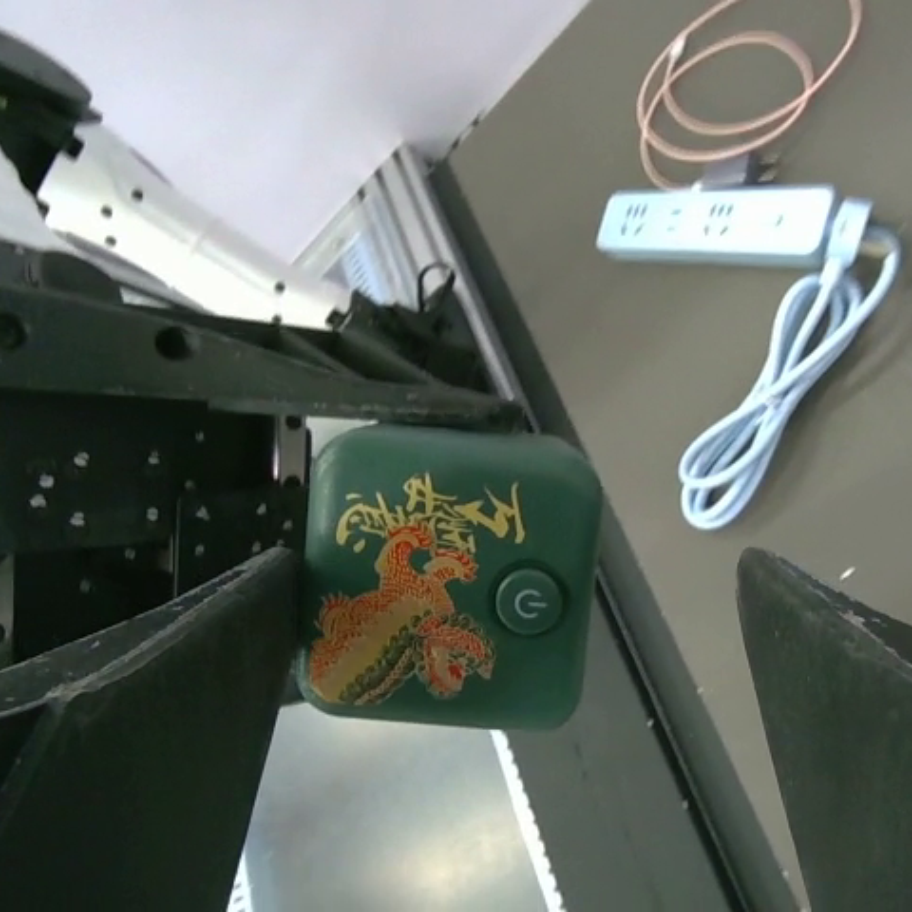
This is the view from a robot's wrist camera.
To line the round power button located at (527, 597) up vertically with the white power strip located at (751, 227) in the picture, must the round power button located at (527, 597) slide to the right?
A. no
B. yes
B.
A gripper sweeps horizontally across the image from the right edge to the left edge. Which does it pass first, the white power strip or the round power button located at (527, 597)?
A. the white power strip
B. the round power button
A.
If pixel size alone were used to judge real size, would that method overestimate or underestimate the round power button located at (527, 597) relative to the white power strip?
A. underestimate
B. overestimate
B.
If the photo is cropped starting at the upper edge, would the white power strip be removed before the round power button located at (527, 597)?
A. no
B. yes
B.
